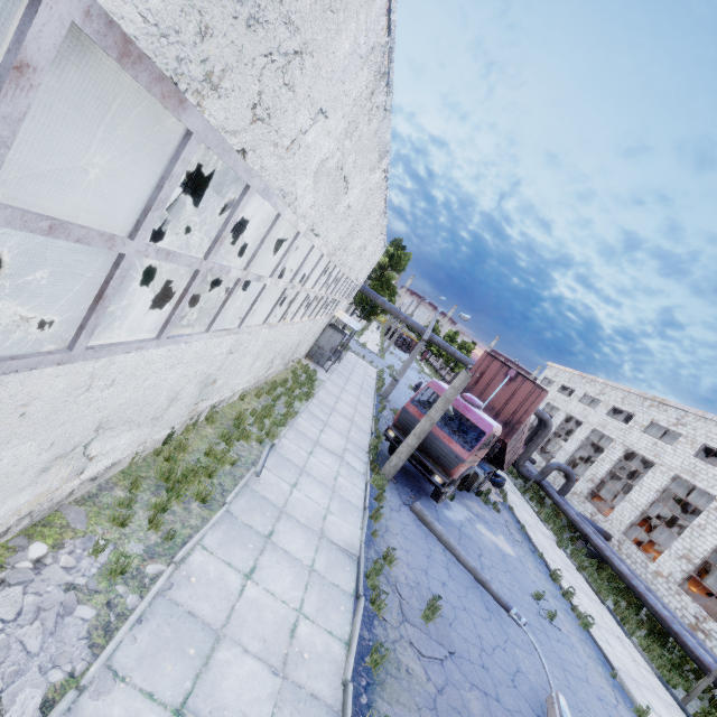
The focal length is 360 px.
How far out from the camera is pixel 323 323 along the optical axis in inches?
719

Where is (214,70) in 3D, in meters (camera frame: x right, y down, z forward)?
(-1.09, -2.19, 2.72)

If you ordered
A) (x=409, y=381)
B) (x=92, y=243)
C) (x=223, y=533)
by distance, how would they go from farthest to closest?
(x=409, y=381), (x=223, y=533), (x=92, y=243)

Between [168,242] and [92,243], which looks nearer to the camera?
[92,243]

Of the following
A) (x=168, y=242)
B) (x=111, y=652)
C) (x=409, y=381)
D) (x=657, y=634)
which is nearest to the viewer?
(x=111, y=652)

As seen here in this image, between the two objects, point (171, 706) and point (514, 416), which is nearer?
point (171, 706)

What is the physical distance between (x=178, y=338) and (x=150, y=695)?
4089 mm

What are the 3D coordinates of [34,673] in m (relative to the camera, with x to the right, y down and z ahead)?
(-3.12, 3.04, 3.45)

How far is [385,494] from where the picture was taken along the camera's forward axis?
37.9 feet

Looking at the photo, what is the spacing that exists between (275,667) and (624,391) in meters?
35.9

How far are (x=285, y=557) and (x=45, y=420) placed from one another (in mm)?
4733

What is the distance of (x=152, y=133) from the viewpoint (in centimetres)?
2333

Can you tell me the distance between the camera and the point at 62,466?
4340 millimetres

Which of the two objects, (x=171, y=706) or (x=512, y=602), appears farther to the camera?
(x=512, y=602)

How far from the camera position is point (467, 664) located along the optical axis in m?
7.16

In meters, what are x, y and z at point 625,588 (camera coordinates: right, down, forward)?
(14.39, 12.40, 19.31)

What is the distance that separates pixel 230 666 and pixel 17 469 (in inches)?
135

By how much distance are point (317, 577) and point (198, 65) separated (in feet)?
24.6

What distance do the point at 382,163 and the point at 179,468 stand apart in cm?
830

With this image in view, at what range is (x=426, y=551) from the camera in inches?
393

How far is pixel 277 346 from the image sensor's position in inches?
453

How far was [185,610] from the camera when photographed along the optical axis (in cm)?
481

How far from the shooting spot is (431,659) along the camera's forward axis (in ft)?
22.0
